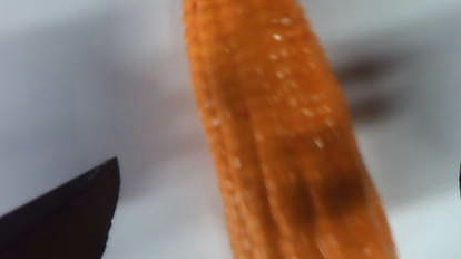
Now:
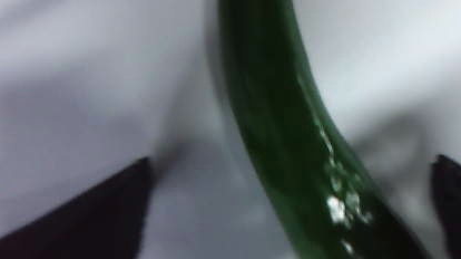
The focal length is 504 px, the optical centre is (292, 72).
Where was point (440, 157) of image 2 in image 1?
on the gripper
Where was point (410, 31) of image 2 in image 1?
out of view
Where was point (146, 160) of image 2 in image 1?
on the gripper
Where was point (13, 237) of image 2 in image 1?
on the gripper
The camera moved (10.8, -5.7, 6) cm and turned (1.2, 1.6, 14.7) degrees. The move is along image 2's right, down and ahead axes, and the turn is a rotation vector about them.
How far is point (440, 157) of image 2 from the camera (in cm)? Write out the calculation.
Same point in image 1: it moves with the camera, so can't triangulate
Depth by eye ≈ 12.8 cm
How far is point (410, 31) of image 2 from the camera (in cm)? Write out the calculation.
Same point in image 1: out of view, so can't triangulate
Depth by eye ≈ 13.7 cm
